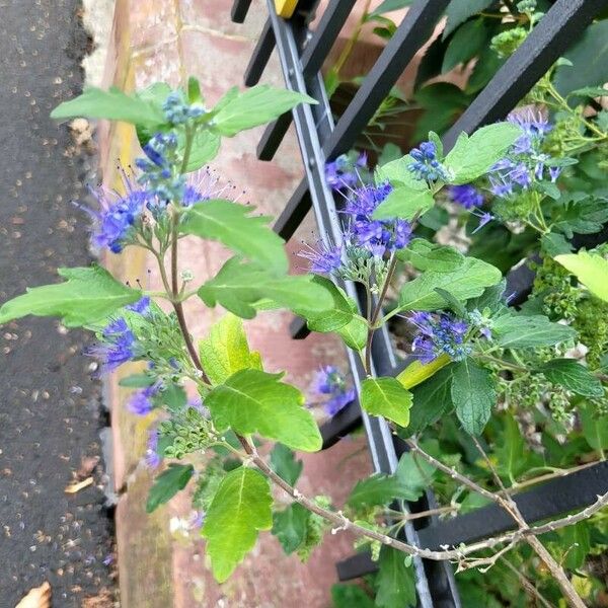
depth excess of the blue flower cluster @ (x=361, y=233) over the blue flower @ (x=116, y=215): 2.9 inches
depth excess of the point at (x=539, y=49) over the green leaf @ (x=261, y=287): 5.2 inches
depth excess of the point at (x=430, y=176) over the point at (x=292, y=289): 2.4 inches
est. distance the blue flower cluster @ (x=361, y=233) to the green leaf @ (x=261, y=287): 3.8 inches
